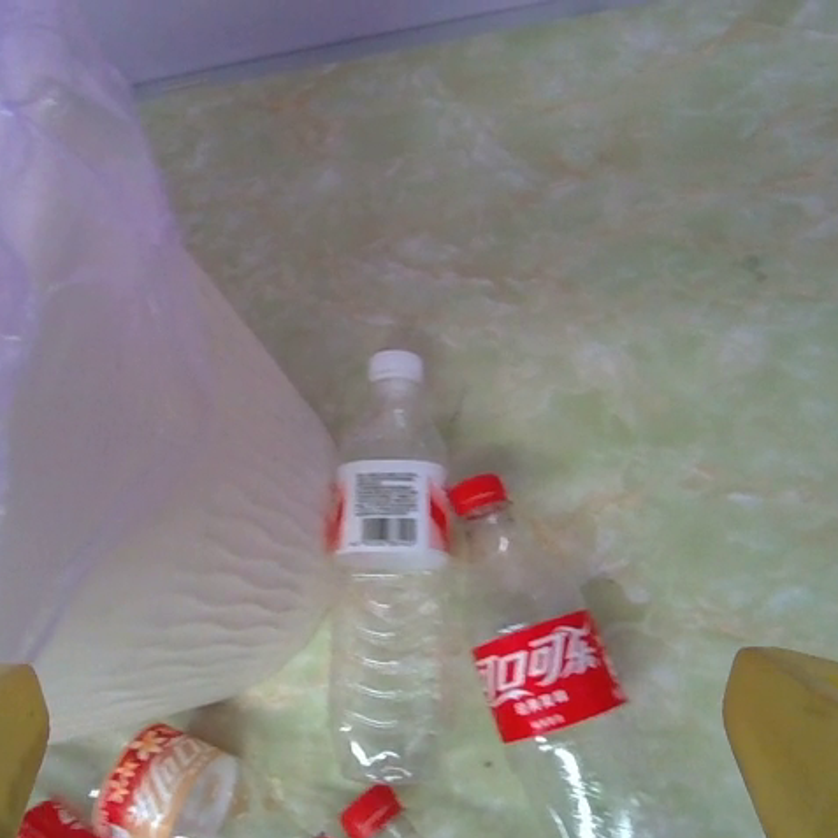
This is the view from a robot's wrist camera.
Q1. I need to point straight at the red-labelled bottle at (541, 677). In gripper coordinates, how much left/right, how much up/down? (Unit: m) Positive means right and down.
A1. (0.076, 0.161)

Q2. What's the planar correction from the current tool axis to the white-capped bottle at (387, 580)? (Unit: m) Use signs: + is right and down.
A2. (0.007, 0.157)

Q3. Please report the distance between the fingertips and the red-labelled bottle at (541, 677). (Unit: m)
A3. 0.241

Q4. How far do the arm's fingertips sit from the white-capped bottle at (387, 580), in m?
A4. 0.277

